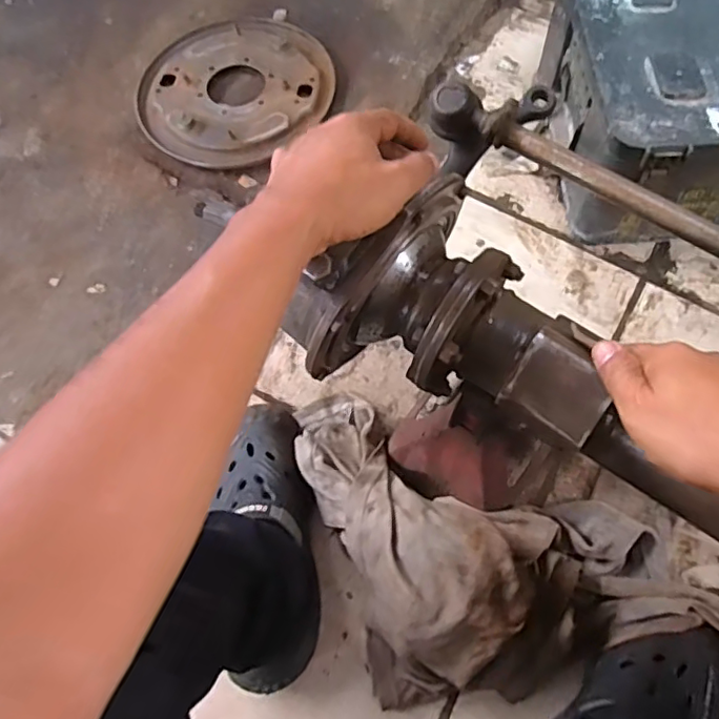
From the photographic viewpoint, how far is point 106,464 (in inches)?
9.53

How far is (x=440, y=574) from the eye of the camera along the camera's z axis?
0.590 m

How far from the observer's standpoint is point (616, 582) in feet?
2.142

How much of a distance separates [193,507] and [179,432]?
0.035 meters

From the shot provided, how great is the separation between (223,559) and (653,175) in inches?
23.44

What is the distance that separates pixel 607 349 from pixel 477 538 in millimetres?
316

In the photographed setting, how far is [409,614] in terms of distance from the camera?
596 mm

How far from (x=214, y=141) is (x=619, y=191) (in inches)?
25.06

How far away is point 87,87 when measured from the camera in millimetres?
931

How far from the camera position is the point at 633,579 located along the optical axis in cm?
65.2

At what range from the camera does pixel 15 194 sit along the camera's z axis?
89.1cm

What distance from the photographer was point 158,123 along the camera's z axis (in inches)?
35.41

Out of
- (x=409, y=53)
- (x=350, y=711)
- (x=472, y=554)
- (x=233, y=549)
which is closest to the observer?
(x=233, y=549)

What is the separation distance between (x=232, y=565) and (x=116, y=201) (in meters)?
0.584

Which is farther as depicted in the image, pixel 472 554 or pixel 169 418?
pixel 472 554

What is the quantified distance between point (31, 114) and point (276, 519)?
74.2cm

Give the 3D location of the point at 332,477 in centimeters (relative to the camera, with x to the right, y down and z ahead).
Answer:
(-2.5, 12.4, 67.4)

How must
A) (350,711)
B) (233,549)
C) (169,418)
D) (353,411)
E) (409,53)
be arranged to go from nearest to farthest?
(169,418), (233,549), (350,711), (353,411), (409,53)

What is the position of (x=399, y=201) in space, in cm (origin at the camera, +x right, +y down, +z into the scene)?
(2.6, -9.8, 35.7)

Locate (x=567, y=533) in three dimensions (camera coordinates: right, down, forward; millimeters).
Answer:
(233, 190, 664)

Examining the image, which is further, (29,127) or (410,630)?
(29,127)

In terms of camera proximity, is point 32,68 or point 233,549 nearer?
point 233,549

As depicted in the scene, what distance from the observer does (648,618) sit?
61.5cm
